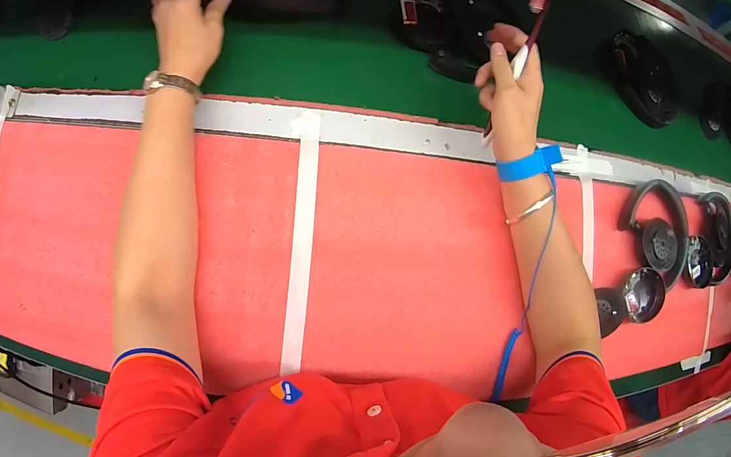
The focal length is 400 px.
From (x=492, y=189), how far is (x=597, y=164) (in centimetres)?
18.1

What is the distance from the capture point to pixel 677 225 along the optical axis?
46.4 centimetres

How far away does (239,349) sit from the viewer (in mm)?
374

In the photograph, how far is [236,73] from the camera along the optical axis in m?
0.425

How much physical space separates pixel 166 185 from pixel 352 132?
20.1 centimetres

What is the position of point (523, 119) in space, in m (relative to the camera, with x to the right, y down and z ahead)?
(0.151, -0.097, 0.346)

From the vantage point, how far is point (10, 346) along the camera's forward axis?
1.079 feet

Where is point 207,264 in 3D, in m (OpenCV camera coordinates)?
(-0.155, 0.039, 0.377)

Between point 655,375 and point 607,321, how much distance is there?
22.6 cm

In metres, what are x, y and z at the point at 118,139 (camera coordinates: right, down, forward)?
(-0.266, -0.092, 0.368)

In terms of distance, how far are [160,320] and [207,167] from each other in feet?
0.535

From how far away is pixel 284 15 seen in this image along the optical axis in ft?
1.354

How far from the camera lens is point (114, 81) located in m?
0.379

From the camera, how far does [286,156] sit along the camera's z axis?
396 mm

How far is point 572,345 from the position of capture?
36.6 centimetres

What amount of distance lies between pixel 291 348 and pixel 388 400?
121mm

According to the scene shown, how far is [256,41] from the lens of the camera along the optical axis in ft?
1.370

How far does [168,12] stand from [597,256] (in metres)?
0.569
